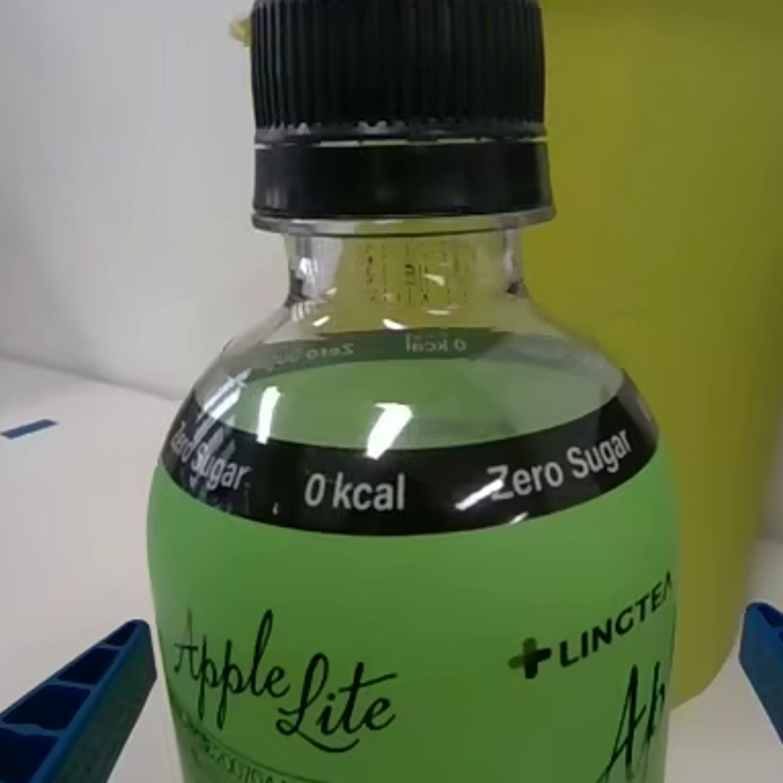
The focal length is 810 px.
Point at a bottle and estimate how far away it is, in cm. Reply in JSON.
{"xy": [416, 597], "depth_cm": 7.0}
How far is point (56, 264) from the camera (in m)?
0.681
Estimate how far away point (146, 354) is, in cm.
64.9
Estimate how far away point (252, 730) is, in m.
0.078
